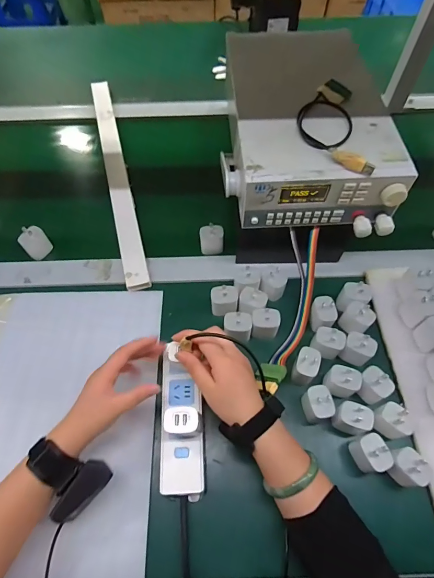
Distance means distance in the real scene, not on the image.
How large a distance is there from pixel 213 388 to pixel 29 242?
1.387 ft

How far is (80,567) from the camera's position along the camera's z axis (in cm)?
39.9

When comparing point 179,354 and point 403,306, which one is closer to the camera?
point 179,354

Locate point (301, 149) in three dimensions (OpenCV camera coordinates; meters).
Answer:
(0.109, -0.178, 0.447)

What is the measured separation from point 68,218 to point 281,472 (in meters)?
1.039

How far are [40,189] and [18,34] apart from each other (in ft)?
1.460

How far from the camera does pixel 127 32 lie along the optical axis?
1.115 meters

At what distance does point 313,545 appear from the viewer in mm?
391

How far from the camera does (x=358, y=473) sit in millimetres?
452

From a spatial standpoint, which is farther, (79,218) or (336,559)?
(79,218)

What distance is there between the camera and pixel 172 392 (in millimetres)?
474

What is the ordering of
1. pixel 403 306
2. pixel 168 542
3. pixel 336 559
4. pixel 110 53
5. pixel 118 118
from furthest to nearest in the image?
pixel 110 53 > pixel 118 118 > pixel 403 306 > pixel 168 542 > pixel 336 559

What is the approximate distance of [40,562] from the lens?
394 millimetres

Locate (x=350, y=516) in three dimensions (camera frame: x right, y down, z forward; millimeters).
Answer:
(147, 251, 386)

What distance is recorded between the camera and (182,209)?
2.806 feet

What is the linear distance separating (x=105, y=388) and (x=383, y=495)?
369 millimetres

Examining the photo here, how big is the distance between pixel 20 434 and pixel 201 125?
733mm

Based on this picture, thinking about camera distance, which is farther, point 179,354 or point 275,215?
point 275,215

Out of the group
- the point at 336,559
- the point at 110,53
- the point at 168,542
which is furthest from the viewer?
the point at 110,53

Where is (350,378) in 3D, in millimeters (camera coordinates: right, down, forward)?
(174, 117, 456)

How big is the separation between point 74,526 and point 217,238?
1.464ft

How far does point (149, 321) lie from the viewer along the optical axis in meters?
0.556

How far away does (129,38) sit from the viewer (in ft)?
3.694
